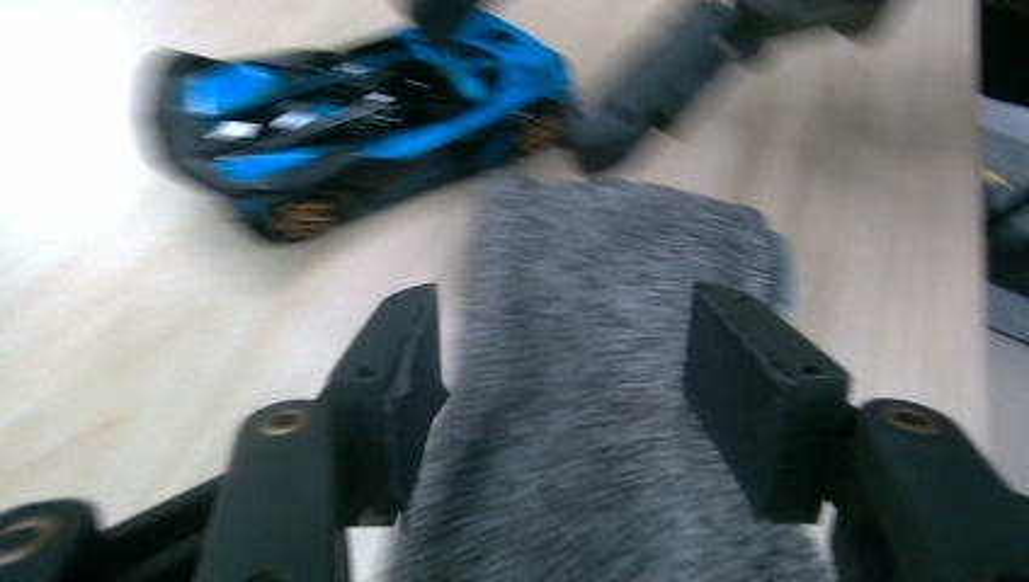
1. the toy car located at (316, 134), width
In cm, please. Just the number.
5.8
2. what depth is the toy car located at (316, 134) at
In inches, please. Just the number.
6.7
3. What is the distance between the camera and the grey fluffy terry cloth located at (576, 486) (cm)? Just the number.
12.3
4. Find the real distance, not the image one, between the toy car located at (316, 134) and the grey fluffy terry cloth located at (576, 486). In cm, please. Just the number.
13.3
